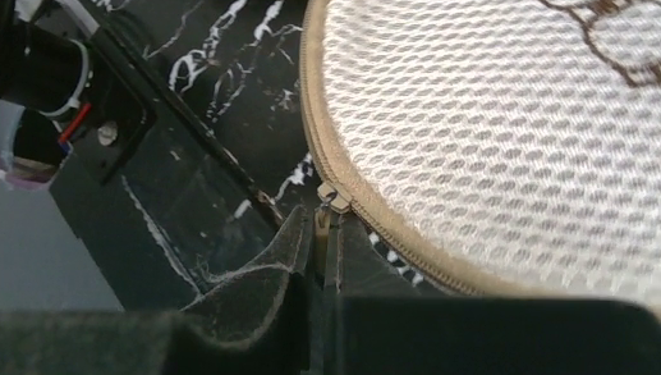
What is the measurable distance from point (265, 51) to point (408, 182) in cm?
25.5

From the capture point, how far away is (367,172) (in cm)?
13.5

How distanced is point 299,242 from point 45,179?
1.368 feet

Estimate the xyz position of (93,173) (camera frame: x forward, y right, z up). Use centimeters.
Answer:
(42.7, -17.9, 1.1)

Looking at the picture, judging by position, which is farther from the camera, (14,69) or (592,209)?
(14,69)

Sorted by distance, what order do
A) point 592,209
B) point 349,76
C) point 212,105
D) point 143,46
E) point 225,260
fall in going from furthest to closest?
point 143,46 → point 212,105 → point 225,260 → point 349,76 → point 592,209

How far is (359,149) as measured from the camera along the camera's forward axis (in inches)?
5.43

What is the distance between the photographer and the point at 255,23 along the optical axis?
0.371 m

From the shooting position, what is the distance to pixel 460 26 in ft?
0.475

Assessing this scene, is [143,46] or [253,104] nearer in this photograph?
[253,104]

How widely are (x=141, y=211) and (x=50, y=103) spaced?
12.1cm

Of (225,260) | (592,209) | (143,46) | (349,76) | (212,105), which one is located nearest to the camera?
(592,209)

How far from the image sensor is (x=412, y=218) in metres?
0.126

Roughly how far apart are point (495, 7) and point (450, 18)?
1.2 centimetres

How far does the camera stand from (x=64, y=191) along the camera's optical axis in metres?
0.445

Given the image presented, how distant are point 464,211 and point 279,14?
0.898ft

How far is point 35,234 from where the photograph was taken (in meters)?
0.456

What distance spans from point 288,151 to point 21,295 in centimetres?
26.8

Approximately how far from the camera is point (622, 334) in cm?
3.2

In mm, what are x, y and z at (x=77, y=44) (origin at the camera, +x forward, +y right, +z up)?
(442, -202, 115)

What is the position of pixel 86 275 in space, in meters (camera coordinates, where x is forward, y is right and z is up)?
(0.413, -0.177, -0.063)

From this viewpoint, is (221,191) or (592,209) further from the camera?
(221,191)

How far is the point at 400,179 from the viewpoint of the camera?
13.3 centimetres
